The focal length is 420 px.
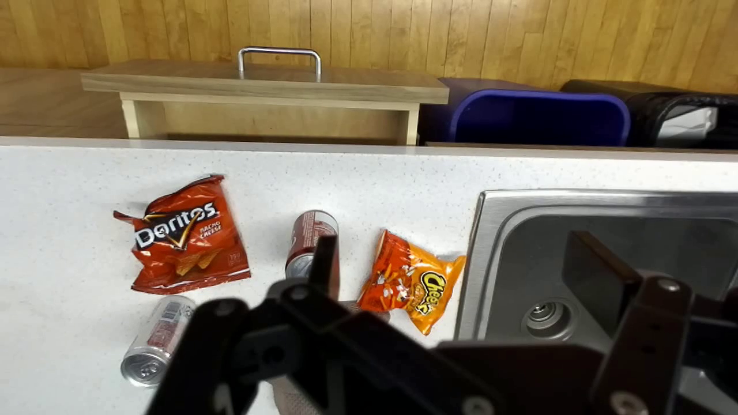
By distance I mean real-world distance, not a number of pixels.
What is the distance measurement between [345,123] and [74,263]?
1.309 feet

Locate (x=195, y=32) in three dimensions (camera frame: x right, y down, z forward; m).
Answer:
(-0.507, -0.486, 1.201)

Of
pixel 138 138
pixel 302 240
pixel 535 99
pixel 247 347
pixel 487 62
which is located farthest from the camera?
pixel 487 62

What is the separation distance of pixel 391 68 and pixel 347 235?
872mm

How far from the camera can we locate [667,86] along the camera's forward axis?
1.364m

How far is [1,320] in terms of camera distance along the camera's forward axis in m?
0.551

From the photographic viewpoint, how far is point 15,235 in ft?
1.655

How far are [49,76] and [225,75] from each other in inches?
31.34

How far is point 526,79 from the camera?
1323 millimetres

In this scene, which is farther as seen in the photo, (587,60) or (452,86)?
(587,60)

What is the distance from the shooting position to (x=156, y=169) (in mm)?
485

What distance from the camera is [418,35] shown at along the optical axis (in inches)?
49.09

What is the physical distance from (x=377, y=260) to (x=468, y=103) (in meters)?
0.451

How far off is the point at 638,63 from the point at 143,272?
1481mm

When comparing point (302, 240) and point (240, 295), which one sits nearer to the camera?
point (302, 240)

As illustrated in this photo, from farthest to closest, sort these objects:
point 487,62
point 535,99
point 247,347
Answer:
point 487,62, point 535,99, point 247,347

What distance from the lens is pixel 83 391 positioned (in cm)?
61.1

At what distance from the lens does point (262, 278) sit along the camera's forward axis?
555mm

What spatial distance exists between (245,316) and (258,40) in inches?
49.47

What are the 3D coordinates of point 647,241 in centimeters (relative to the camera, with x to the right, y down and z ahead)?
(38.7, 5.4, 59.4)

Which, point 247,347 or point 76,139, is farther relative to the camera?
point 76,139

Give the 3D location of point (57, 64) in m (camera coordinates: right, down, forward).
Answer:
(-0.904, -0.397, 1.209)

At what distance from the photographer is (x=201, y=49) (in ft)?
4.001
